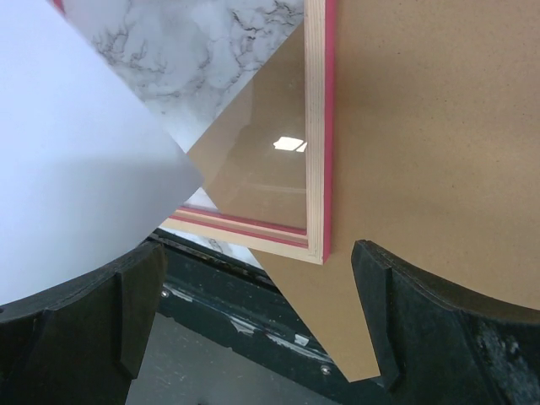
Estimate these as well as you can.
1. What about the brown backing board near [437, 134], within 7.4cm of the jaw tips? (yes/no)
no
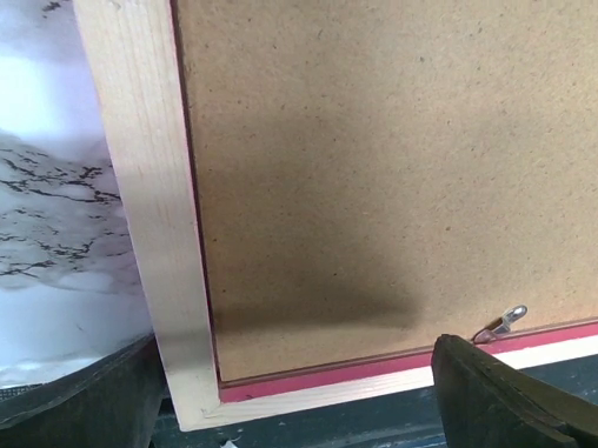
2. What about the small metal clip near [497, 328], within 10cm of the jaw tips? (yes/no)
yes
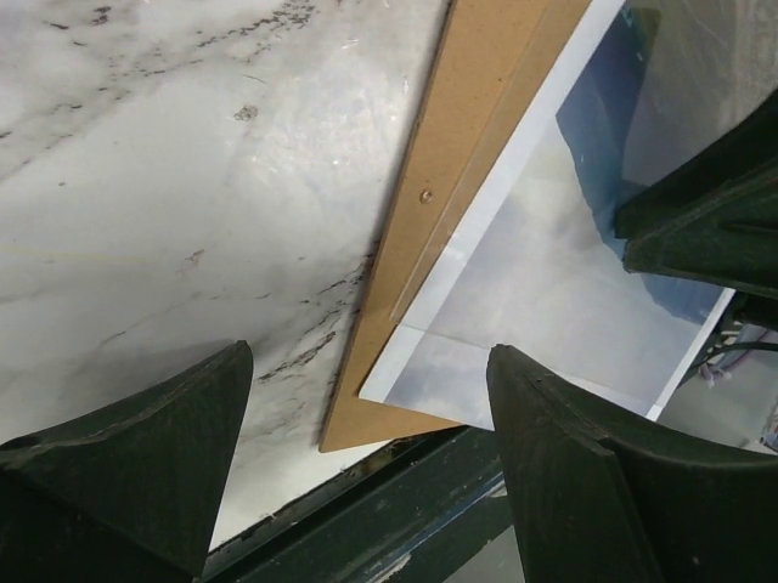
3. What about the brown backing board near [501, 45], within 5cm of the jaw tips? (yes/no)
no
